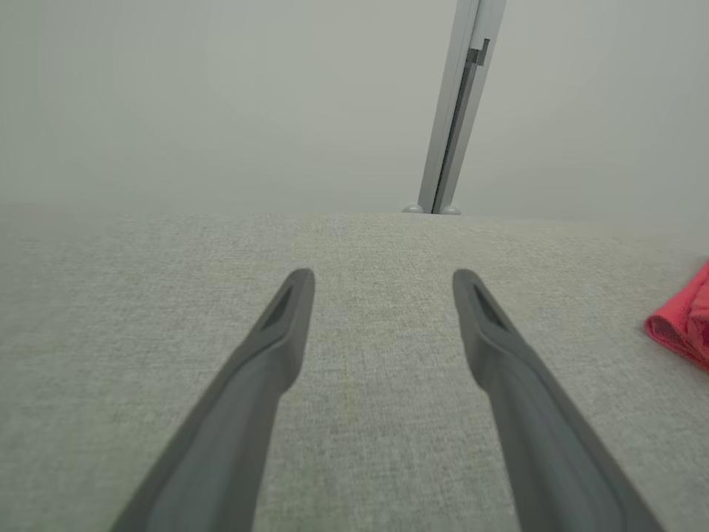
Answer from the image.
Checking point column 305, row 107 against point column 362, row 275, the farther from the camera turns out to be point column 305, row 107.
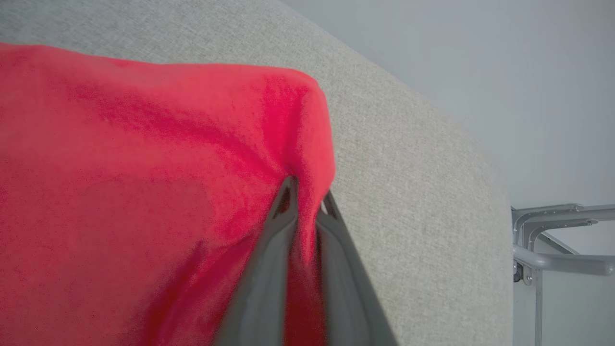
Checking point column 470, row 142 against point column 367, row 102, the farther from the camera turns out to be point column 470, row 142.
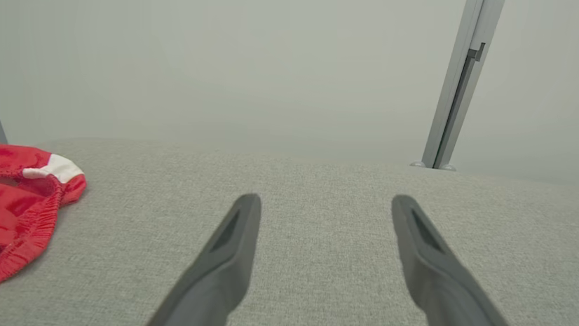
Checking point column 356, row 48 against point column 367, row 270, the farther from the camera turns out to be point column 356, row 48.
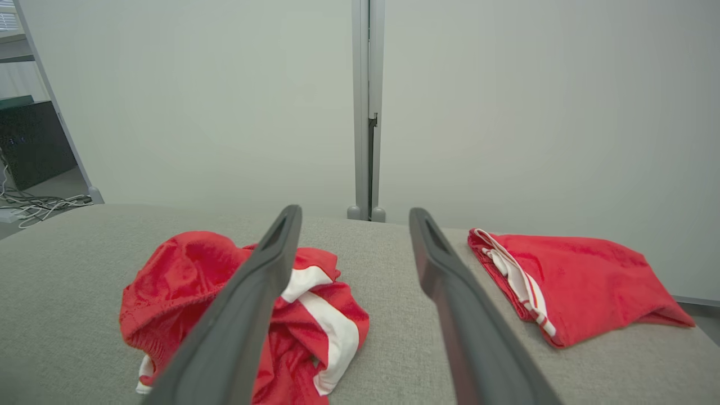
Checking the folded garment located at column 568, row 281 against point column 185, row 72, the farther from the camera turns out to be point column 185, row 72.
